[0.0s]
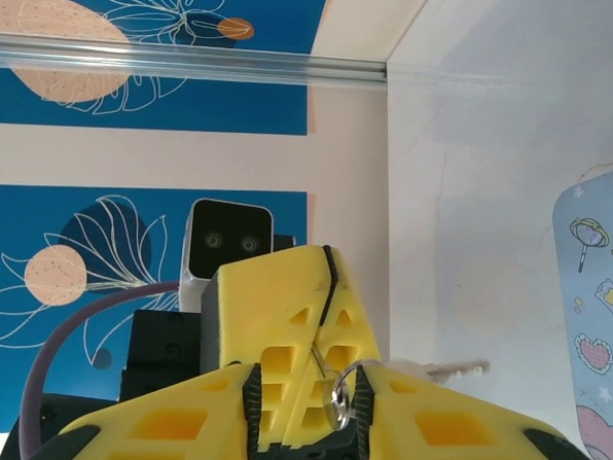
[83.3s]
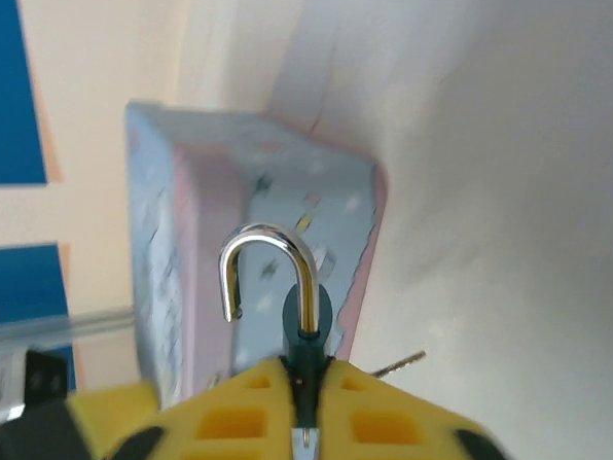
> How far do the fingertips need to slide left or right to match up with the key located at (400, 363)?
1.4in right.
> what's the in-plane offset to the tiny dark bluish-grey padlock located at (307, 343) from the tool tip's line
0.0in left, then 0.7in up.
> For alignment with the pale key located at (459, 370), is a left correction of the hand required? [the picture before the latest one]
No.
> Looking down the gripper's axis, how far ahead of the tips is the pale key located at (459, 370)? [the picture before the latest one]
About 10.4in.
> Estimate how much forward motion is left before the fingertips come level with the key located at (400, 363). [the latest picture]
About 1.9in.
